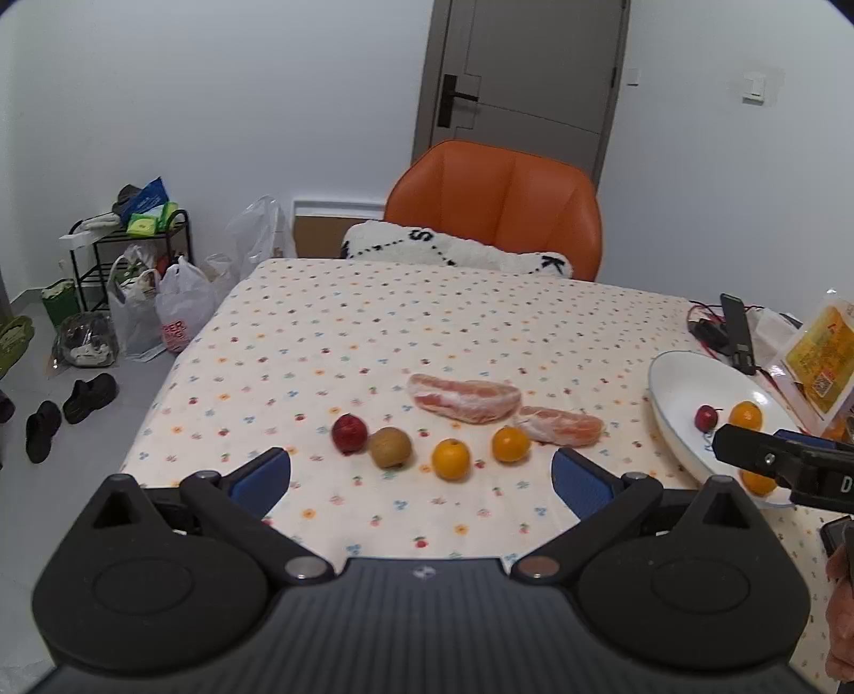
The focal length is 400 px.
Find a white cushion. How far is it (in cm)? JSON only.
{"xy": [453, 251], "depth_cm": 77.2}
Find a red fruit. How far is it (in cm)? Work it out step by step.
Position in the image: (349, 433)
Opposite edges: (335, 421), (364, 449)
Span in pixels = sqrt((364 - 335)^2 + (449 - 421)^2) = 40 px
Physical span ≈ 2.6 cm
Distance = focal length * physical span / span in pixels = 400 * 2.6 / 40 = 26.0 cm
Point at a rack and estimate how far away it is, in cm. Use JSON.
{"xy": [103, 266], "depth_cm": 147.1}
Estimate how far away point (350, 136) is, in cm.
144.5
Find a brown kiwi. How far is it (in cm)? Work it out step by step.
Position in the image: (390, 447)
Opposite edges: (371, 458), (410, 439)
Span in pixels = sqrt((410 - 371)^2 + (458 - 439)^2) = 43 px
Physical span ≈ 2.7 cm
Distance = focal length * physical span / span in pixels = 400 * 2.7 / 43 = 25.1 cm
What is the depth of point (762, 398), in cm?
31.1
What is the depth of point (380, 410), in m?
0.290
